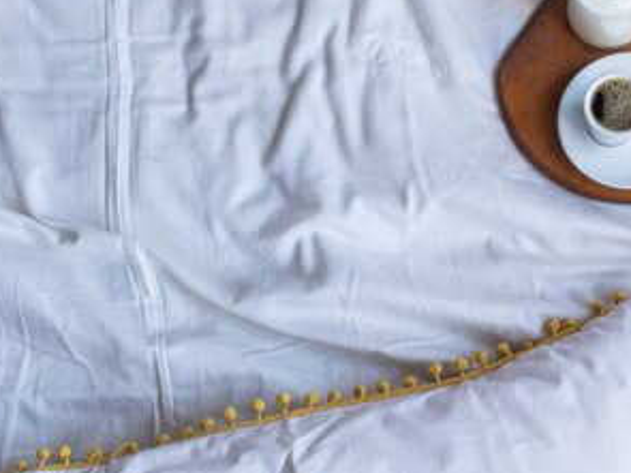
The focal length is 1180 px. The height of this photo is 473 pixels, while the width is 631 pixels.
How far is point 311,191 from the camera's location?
36.7 inches

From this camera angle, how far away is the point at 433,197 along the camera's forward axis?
0.92 m

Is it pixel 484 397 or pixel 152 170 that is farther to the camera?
pixel 152 170

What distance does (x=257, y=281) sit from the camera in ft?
3.02

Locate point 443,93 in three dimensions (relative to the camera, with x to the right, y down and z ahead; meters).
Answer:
(0.11, -0.12, 0.96)

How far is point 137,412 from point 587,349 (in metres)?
0.34

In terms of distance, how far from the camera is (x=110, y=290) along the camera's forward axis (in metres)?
0.93

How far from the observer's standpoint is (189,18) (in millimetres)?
998

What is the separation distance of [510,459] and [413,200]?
0.85 feet

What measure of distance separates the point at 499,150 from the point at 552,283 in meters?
0.12

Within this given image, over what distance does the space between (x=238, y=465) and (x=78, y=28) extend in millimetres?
430

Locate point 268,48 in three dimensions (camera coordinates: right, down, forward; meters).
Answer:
(-0.04, -0.16, 0.98)

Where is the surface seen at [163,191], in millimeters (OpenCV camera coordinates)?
(-120, -36, 952)

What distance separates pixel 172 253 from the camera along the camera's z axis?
0.94 m

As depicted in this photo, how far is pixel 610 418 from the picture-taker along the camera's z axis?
744mm

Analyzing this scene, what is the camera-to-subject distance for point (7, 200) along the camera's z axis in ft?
3.18

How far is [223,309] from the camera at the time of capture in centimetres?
91

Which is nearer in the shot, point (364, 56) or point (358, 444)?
point (358, 444)

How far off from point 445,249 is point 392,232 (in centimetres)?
4

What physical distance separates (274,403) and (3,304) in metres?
0.22

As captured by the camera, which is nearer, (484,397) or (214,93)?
(484,397)
